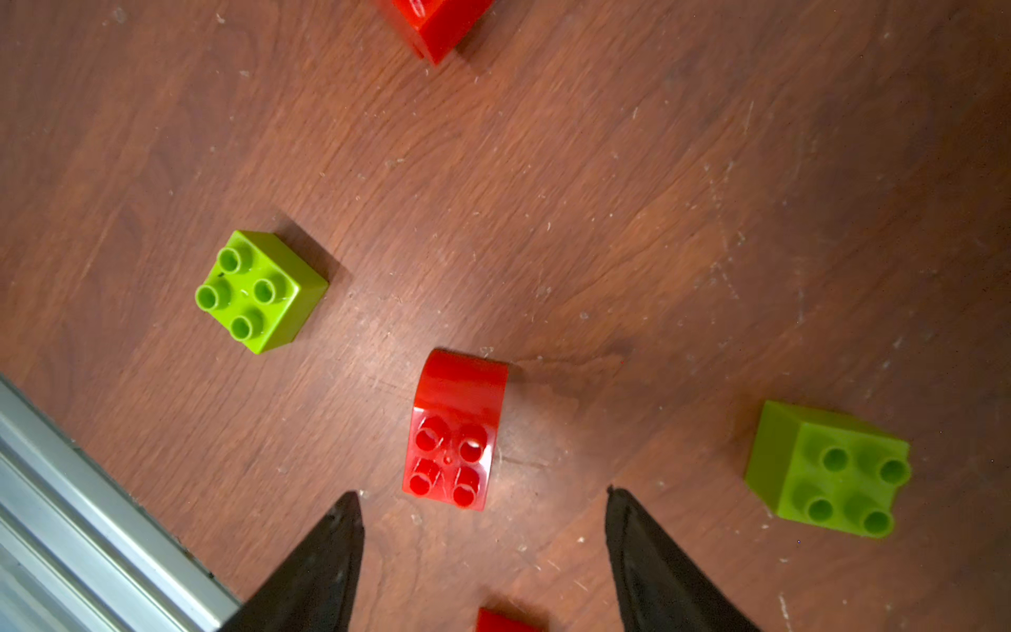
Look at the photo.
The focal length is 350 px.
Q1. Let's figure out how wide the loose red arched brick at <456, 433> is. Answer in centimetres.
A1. 3.1

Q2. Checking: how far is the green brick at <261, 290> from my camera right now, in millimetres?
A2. 126

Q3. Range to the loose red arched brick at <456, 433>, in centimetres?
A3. 12.5

